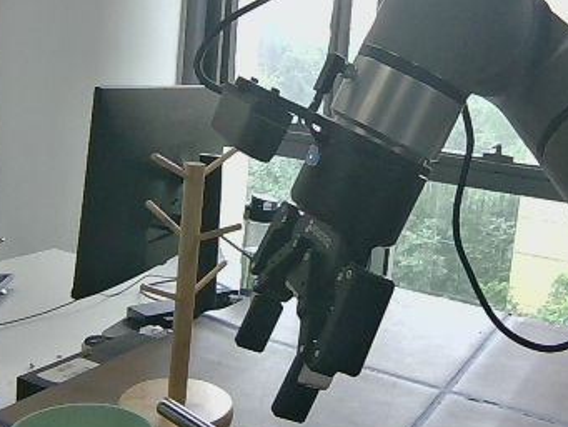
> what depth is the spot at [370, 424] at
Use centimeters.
~94.3 centimeters
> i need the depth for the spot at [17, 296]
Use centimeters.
~155.6 centimeters
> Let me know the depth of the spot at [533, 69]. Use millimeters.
~481 millimeters
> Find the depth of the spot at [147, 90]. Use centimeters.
~124.3 centimeters
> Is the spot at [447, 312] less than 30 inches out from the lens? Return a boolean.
false
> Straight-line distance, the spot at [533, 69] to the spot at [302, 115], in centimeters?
~15.5 centimeters
